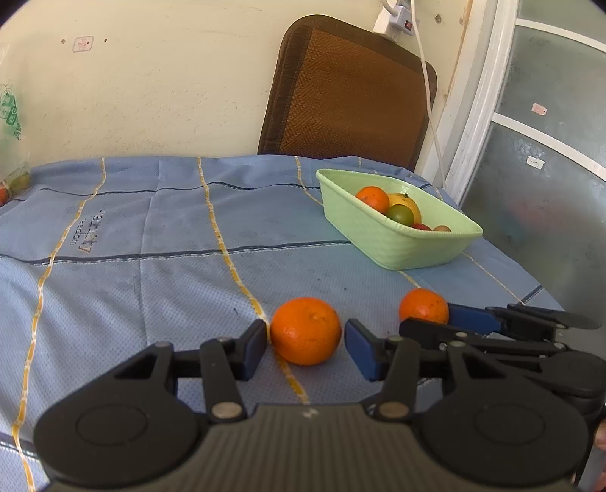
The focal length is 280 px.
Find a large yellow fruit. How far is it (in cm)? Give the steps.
Location: (396, 198)
Opposite edges: (388, 193), (421, 215)
Size in the image = sqrt((421 - 388)^2 + (215 - 193)^2) = 40 px
True size: about 4.2 cm
Depth = focal length * true size / size in the image = 280 * 4.2 / 40 = 29.4 cm
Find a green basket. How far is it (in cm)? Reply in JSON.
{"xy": [396, 246], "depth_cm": 24.5}
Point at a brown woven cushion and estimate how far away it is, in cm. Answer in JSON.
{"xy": [348, 93], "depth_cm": 43.3}
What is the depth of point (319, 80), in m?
0.40
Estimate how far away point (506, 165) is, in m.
0.47
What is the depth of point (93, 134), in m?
0.30
